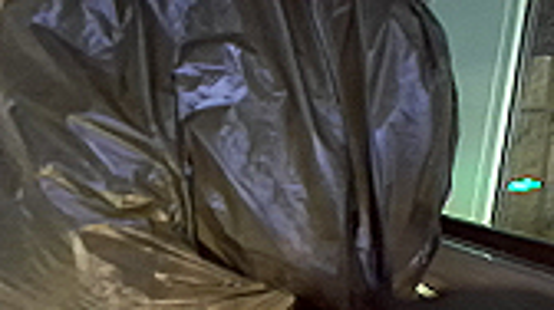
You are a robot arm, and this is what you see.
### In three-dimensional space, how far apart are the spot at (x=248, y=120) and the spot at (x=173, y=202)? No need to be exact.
0.05m

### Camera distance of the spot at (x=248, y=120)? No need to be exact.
0.13m

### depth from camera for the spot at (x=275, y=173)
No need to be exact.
0.13m

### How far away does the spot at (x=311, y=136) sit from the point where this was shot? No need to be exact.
0.13m

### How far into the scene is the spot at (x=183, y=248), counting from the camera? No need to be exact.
0.14m

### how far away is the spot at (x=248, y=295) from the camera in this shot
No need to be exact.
0.13m

